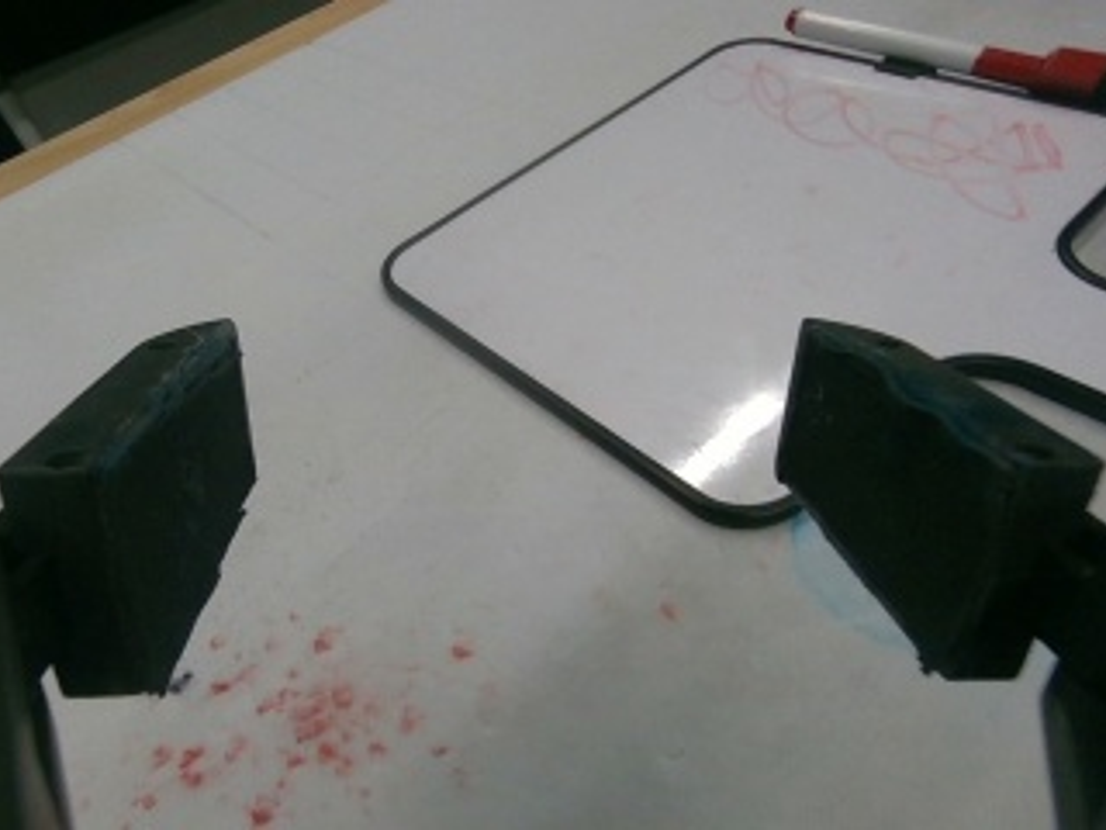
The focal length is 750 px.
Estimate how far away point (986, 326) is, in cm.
19.3
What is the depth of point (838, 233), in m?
0.227
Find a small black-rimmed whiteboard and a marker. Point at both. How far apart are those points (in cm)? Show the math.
Small black-rimmed whiteboard: pixel (810, 185), depth ≈ 24.6 cm
Marker: pixel (1083, 77), depth ≈ 24.3 cm
Difference across the image ≈ 9.5 cm
Depth difference = 24.6 - 24.3 = 0.3 cm
Total distance = √(difference across the image² + depth difference²) = √(9.5² + 0.3²) = 9.5 cm
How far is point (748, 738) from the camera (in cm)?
14.2
